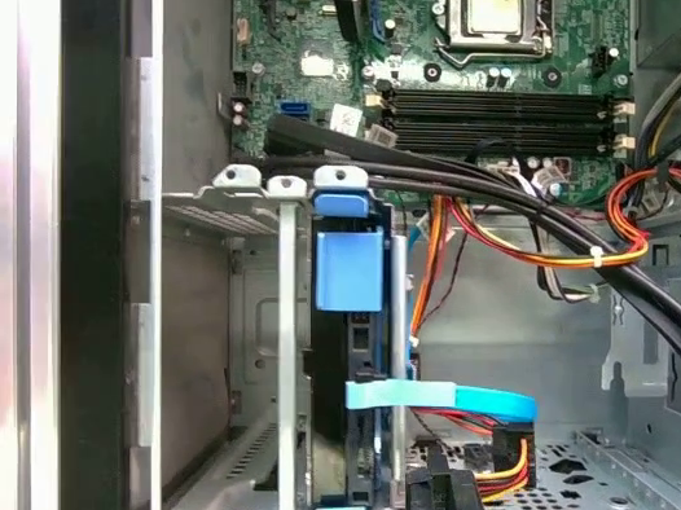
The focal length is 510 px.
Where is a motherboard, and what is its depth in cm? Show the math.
Position in the image: (457, 65)
Opposite edges: (233, 88), (631, 88)
Size in pixels = 631 − 233 = 398 px
Actual size ≈ 24.4 cm
Distance = focal length × actual size ÷ size in pixels = 510 × 24.4 ÷ 398 = 31.3 cm
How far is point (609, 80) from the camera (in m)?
0.317
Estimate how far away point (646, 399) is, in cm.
30.2
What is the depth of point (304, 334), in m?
0.176
